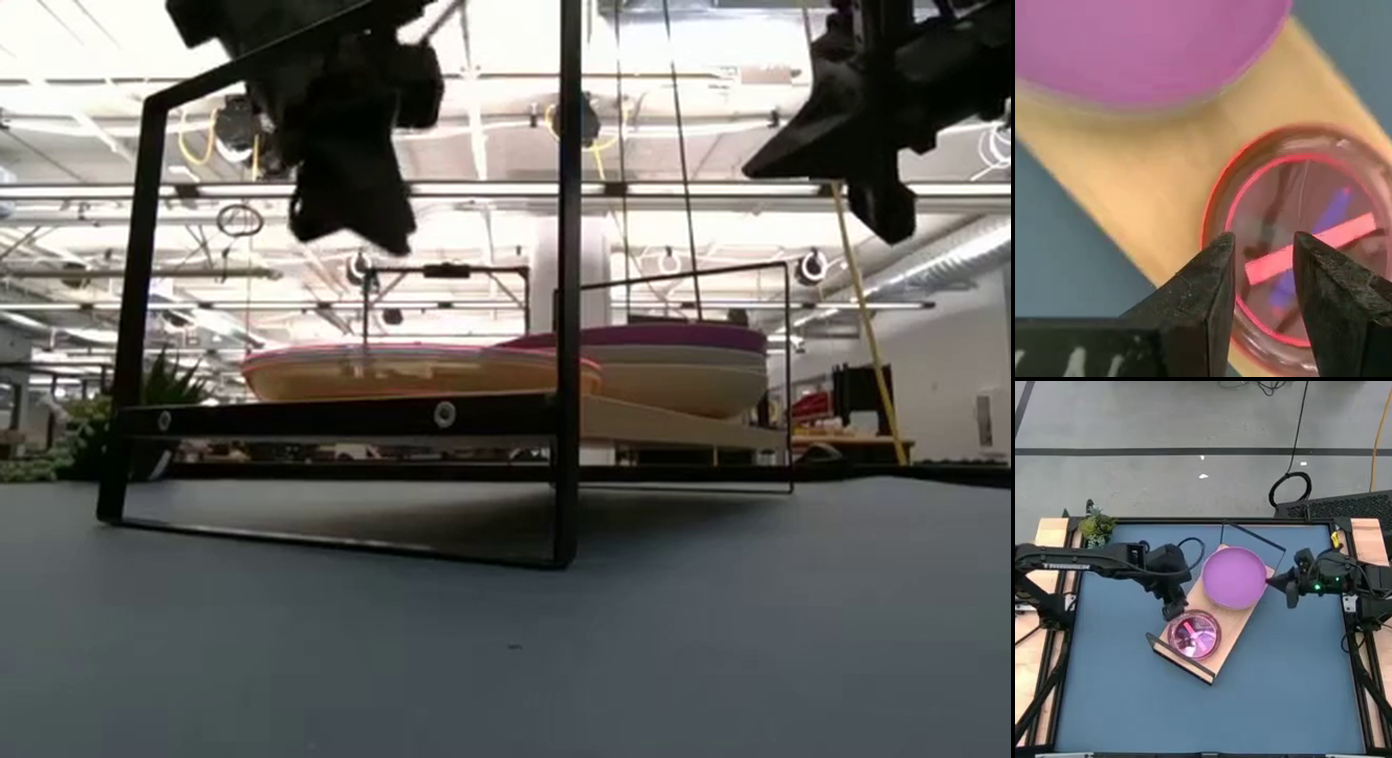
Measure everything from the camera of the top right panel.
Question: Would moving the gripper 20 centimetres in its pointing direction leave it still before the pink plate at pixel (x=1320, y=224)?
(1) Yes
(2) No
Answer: 2

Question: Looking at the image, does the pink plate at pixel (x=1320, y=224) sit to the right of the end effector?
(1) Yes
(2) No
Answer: 1

